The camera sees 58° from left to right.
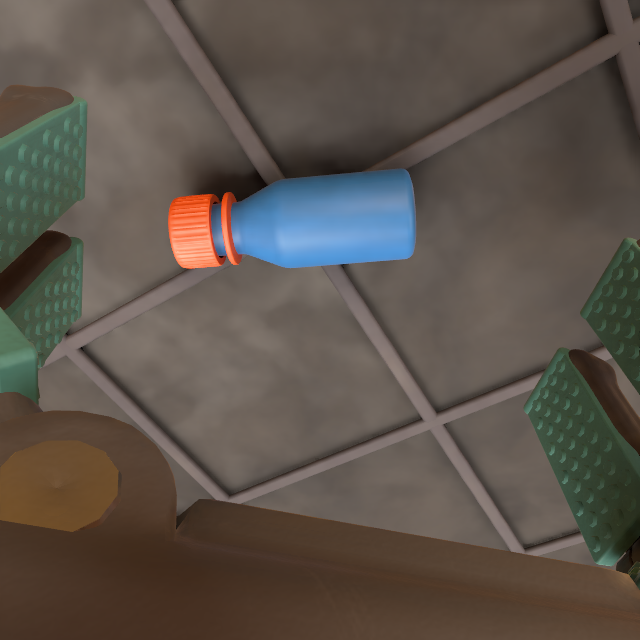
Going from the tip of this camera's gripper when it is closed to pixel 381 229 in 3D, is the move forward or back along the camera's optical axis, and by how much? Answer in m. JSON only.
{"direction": "forward", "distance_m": 0.027}

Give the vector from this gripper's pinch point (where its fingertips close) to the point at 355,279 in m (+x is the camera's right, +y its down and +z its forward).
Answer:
(0.008, -0.004, 0.066)

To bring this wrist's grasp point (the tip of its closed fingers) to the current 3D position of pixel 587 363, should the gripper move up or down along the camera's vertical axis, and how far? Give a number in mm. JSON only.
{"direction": "down", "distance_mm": 20}

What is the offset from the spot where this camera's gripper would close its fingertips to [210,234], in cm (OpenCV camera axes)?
(-3.5, -1.4, 3.2)

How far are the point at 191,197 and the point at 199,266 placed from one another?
0.02 meters

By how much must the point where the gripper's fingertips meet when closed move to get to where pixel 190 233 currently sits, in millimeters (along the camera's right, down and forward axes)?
(-41, -15, 33)

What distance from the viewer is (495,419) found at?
228 millimetres

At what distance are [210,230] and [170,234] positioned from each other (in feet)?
0.04

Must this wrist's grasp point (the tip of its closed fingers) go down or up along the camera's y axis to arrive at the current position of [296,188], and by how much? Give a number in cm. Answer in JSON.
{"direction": "up", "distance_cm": 2.7}

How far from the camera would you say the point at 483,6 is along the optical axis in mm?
149

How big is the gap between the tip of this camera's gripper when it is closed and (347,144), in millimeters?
59

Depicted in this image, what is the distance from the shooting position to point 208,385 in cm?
22.2

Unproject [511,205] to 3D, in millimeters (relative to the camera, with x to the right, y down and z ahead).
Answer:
(60, -36, 179)

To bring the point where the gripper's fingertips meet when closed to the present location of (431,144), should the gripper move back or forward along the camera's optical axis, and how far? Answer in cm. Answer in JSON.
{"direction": "forward", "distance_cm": 3.6}

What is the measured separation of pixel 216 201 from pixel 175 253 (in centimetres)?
2.1

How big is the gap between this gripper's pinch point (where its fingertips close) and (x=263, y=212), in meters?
0.04

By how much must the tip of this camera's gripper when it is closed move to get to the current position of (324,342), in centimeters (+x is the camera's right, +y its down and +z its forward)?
(-0.3, 1.8, 8.0)

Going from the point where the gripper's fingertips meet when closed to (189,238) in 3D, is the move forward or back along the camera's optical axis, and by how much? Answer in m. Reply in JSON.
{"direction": "forward", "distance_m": 0.033}

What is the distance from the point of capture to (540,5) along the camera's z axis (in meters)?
0.15

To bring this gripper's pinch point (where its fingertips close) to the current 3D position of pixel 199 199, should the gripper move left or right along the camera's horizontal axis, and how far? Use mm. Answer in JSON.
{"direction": "left", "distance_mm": 39}
